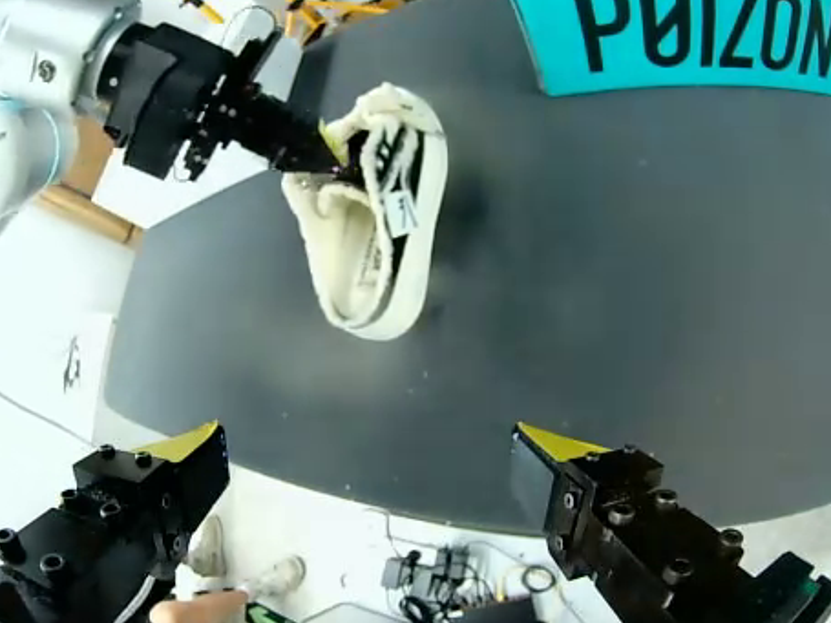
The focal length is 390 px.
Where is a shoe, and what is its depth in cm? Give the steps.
Position in the image: (366, 232)
Edges: (284, 195), (436, 222)
Apparent size = √((436 − 284)² + (222 − 195)²) = 154 px
True size ≈ 12.9 cm
Distance from the camera = focal length × true size / apparent size = 390 × 12.9 / 154 = 32.7 cm
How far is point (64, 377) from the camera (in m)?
1.118
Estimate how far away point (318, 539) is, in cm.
104.0
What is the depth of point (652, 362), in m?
0.209
